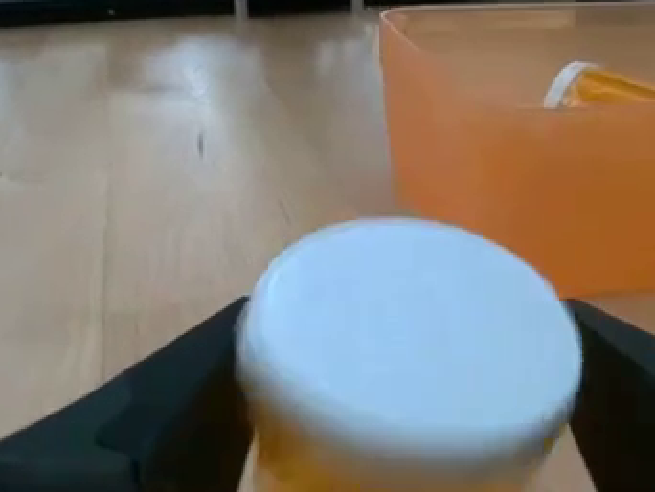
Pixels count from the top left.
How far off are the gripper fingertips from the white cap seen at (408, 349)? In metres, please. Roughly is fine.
0.03 metres
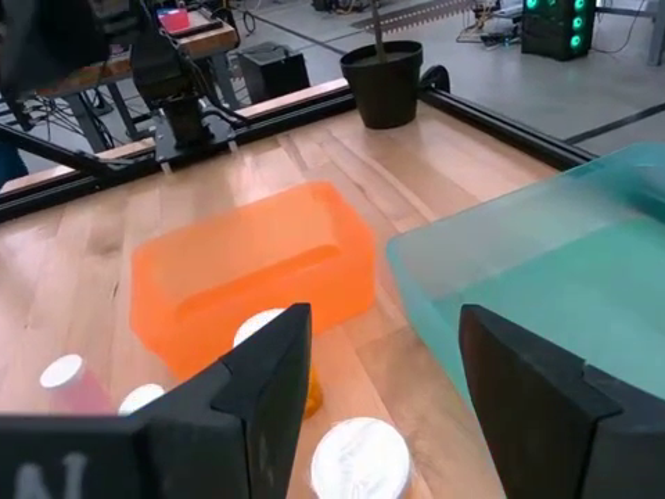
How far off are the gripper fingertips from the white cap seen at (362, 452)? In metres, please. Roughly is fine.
0.12 metres
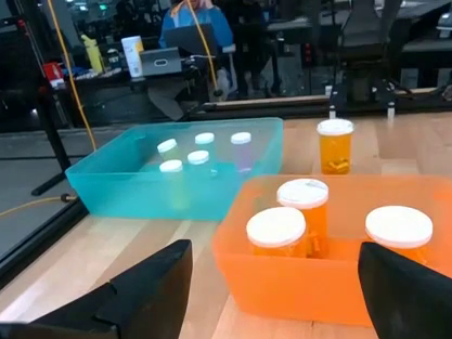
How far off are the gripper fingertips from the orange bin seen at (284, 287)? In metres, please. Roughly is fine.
0.17 metres
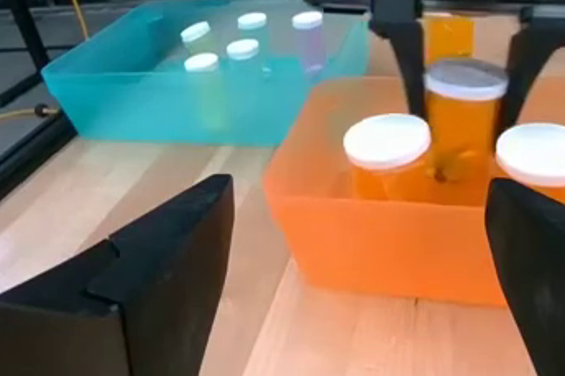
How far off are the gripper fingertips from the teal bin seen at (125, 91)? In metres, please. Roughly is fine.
0.36 metres
